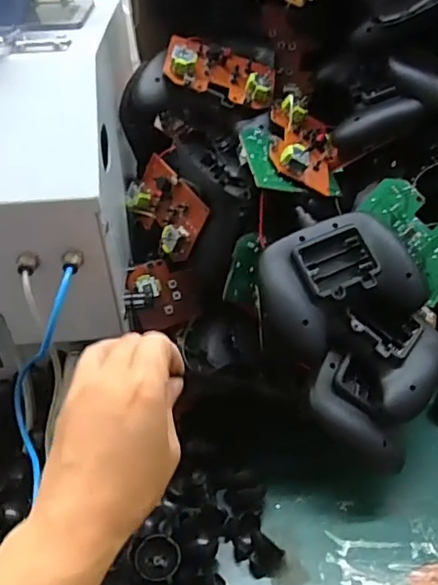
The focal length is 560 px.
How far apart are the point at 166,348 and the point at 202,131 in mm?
213

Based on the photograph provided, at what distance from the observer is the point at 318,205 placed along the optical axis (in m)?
0.456

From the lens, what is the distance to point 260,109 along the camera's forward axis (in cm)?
46.4

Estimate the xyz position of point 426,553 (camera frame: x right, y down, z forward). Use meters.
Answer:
(0.145, 0.182, 0.384)

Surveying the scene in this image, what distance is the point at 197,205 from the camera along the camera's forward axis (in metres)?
0.437

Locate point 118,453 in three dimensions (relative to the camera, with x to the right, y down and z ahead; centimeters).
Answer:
(-4.8, 7.7, 27.4)

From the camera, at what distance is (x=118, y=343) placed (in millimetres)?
336

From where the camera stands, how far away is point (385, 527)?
0.403 meters

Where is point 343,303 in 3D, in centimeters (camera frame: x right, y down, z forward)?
(9.1, 0.8, 40.9)

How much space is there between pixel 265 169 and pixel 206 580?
0.290 m

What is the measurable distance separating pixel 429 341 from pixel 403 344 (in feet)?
0.089

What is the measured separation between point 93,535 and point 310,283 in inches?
8.82

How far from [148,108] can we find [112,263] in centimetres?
14.5

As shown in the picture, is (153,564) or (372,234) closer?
(153,564)

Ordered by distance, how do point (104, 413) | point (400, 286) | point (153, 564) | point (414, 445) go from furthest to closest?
point (414, 445) → point (400, 286) → point (153, 564) → point (104, 413)

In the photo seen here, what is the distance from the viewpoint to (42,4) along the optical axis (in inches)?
20.05

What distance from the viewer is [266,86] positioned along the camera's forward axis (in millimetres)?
461

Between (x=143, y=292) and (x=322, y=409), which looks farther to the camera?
(x=143, y=292)

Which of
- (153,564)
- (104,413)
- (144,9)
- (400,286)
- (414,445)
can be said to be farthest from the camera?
(144,9)

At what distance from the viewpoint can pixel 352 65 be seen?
506mm

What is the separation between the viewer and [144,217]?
48.0 centimetres

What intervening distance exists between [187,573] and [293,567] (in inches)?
2.87

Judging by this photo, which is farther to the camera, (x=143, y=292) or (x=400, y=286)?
(x=143, y=292)
